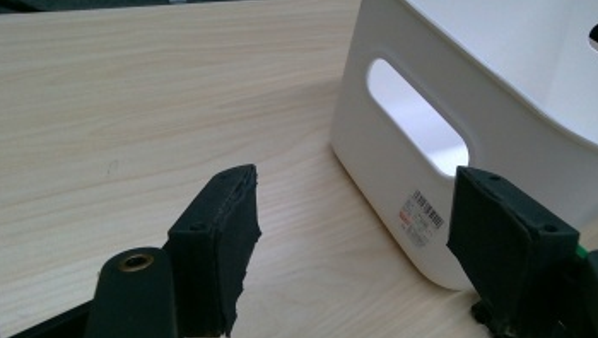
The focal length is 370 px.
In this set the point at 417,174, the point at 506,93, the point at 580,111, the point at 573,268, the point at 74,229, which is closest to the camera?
the point at 573,268

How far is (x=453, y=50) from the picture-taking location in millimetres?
161

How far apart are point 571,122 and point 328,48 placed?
0.259m

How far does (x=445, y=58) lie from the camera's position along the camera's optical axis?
167 millimetres

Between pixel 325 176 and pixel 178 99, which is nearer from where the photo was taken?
pixel 325 176

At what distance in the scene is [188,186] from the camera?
0.880ft

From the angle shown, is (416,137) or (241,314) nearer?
(241,314)

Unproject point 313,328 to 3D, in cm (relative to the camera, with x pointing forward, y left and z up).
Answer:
(21.5, -0.9, -9.4)

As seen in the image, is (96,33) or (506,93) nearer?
(506,93)

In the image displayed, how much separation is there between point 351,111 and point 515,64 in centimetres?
22.1

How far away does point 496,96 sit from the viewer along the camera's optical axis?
14.8 centimetres

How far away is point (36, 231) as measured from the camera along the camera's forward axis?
23.3cm

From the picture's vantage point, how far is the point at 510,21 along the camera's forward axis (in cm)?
32.4

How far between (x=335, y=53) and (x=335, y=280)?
26.3 cm

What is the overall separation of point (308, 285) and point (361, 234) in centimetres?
5.5

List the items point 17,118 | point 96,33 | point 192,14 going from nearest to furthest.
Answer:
point 17,118, point 96,33, point 192,14

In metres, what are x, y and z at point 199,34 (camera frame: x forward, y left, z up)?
(0.393, 0.102, 0.139)

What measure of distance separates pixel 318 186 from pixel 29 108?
0.227 metres

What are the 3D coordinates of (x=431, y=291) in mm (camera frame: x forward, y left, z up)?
(240, -89, -82)

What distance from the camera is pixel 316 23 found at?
446 mm

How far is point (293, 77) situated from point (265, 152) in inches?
4.15

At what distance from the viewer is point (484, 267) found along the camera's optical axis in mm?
80

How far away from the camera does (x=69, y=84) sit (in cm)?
31.8
